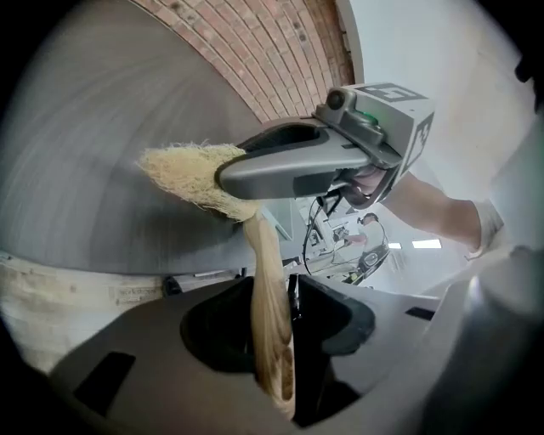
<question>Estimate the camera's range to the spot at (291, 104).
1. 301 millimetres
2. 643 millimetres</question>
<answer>2</answer>
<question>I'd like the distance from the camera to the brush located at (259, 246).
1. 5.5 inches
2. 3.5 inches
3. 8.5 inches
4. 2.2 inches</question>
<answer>2</answer>
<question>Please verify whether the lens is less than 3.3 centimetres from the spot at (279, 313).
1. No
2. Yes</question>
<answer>1</answer>
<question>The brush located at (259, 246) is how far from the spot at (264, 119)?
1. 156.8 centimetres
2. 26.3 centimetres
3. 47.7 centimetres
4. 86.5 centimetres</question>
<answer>4</answer>
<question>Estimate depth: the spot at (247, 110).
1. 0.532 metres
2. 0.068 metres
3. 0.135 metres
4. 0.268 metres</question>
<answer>1</answer>
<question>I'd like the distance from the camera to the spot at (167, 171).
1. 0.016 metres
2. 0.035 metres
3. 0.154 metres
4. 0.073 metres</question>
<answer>4</answer>
